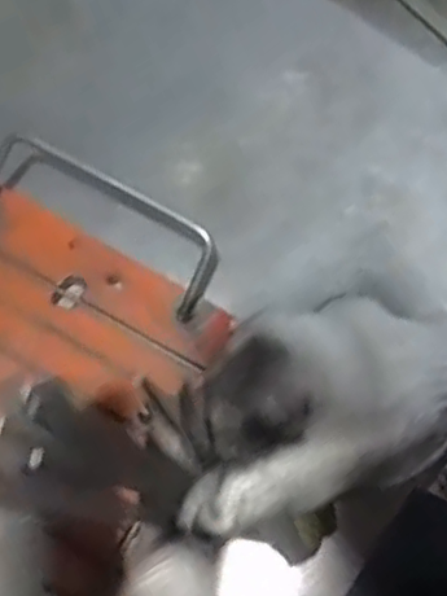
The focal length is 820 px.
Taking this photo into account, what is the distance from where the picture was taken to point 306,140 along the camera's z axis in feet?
1.553

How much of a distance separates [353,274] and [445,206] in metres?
0.069

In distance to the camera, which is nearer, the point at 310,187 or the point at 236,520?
the point at 236,520

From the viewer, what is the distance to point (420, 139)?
1.548 ft

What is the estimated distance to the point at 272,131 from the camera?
1.554 ft

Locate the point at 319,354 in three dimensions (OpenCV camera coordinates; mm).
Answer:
(32, 18, 269)

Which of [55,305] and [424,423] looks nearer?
[424,423]

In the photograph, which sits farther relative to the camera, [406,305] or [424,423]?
[406,305]

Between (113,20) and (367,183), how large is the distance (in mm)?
183

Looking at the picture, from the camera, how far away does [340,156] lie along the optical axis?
47.1 centimetres

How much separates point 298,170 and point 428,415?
0.739 ft

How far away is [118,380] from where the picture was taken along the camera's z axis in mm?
419

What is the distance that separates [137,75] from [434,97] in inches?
6.96

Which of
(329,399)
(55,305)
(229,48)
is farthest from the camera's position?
(229,48)

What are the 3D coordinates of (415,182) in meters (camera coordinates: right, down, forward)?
(0.111, -0.067, 0.463)

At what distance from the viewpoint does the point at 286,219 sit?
1.501 ft

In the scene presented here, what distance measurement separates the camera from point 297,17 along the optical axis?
0.497 m

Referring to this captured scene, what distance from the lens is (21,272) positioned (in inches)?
17.26

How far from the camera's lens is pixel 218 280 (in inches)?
17.56

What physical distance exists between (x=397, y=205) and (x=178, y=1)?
0.186 metres

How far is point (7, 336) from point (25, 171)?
0.100 meters

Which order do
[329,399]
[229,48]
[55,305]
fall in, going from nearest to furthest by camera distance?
[329,399] < [55,305] < [229,48]

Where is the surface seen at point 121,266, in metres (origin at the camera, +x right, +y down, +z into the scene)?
(-0.054, -0.017, 0.443)
